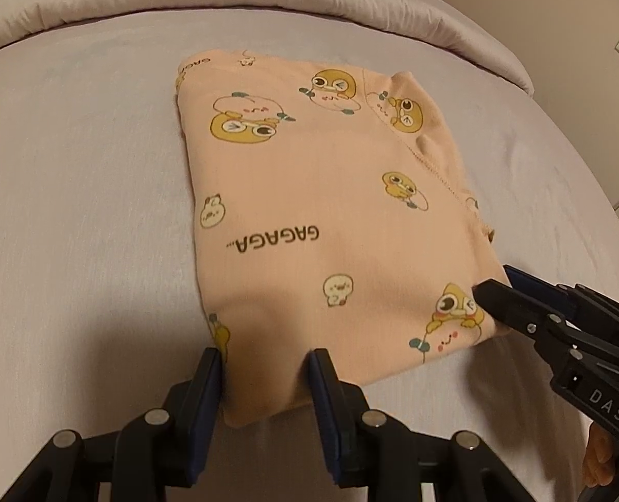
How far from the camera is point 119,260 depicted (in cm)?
12.4

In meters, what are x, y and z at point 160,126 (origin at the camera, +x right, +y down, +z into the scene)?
(-0.089, -0.080, 0.173)

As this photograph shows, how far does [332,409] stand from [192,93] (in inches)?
7.50

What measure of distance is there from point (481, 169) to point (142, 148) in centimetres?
27.6

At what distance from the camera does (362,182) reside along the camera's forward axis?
16.0 centimetres

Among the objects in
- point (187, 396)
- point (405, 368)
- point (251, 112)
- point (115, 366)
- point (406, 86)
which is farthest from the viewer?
point (406, 86)

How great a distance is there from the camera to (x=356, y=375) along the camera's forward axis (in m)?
0.13

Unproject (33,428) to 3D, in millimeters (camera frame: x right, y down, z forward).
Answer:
(-104, 67, 73)

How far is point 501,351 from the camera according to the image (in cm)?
16.8

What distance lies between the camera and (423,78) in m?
0.33

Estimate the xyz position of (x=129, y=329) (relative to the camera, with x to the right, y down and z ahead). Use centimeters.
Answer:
(-7.1, 3.1, 11.0)

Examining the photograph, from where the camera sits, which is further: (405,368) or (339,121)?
(339,121)

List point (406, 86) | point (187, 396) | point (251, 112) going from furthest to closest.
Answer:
point (406, 86)
point (251, 112)
point (187, 396)

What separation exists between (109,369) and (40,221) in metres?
0.09

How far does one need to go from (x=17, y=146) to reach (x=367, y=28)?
0.46 meters

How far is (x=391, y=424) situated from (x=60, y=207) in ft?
0.57

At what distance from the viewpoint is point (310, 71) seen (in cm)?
21.1

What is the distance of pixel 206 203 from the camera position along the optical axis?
0.14 metres

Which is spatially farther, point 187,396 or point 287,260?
point 287,260

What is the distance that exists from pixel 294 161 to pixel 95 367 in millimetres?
130

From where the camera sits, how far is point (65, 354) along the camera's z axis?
0.311 feet

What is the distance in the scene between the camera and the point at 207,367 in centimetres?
9.6

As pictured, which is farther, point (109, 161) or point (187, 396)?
point (109, 161)
